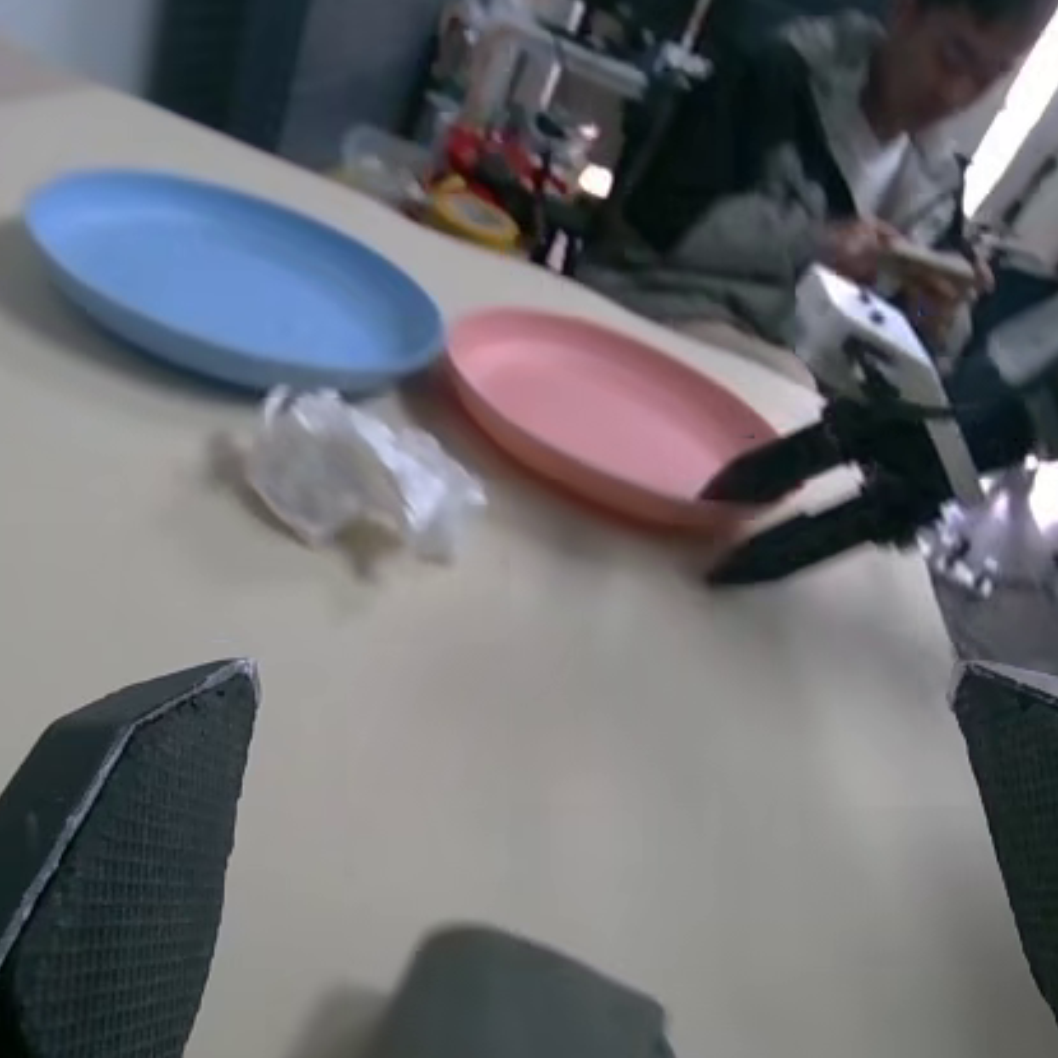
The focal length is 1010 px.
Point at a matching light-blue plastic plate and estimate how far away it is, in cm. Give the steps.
Position in the image: (230, 284)
Edge pixels: (26, 214), (435, 357)
Size in the image = √((435 − 26)² + (357 − 214)²) = 433 px
Real size ≈ 18.8 cm
Distance = focal length × real size / size in the image = 1010 × 18.8 / 433 = 43.9 cm
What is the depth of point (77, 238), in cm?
45.8
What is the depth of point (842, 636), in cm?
44.1
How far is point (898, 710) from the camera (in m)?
0.406
